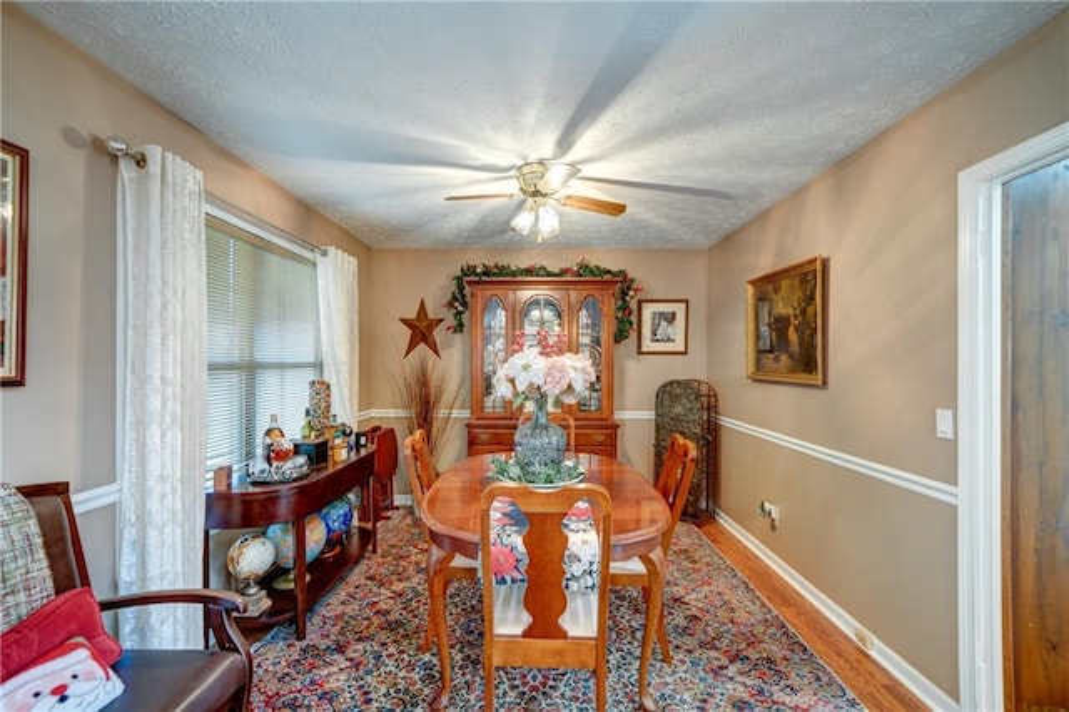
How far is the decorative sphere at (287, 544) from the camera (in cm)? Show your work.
Endpoints: (266, 537), (322, 519)
True size ≈ 32.0 cm
Size in pixels = sqrt((322 - 266)^2 + (537 - 519)^2) = 59 px
Focal length ≈ 470 px
Distance from the camera = focal length * true size / size in pixels = 470 * 32.0 / 59 = 254.9 cm
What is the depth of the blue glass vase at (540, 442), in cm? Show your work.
Endpoints: (537, 390), (536, 482)
True size ≈ 40.9 cm
Size in pixels = sqrt((537 - 536)^2 + (482 - 390)^2) = 92 px
Distance from the camera = focal length * true size / size in pixels = 470 * 40.9 / 92 = 208.9 cm
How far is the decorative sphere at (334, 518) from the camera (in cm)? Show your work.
Endpoints: (333, 501), (343, 535)
True size ≈ 21.6 cm
Size in pixels = sqrt((343 - 333)^2 + (535 - 501)^2) = 35 px
Distance from the camera = focal length * true size / size in pixels = 470 * 21.6 / 35 = 290.1 cm
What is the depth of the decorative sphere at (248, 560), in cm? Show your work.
Endpoints: (226, 557), (275, 557)
True size ≈ 24.4 cm
Size in pixels = 275 - 226 = 49 px
Distance from the camera = focal length * true size / size in pixels = 470 * 24.4 / 49 = 234.0 cm
